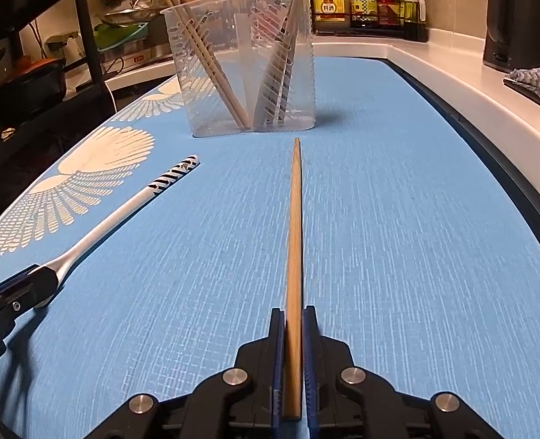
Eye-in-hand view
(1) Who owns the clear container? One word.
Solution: Unknown
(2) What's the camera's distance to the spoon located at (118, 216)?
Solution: Approx. 213 millimeters.
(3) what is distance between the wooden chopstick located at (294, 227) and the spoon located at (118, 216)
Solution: Approx. 136 millimeters.
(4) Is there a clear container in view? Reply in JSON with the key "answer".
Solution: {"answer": "yes"}
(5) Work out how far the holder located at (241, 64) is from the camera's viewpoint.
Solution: Approx. 282 millimeters.
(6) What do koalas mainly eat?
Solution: Eucalyptus leaves
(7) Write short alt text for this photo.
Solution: A robot gripper reaches toward a thin wooden stick on a blue tabletop.
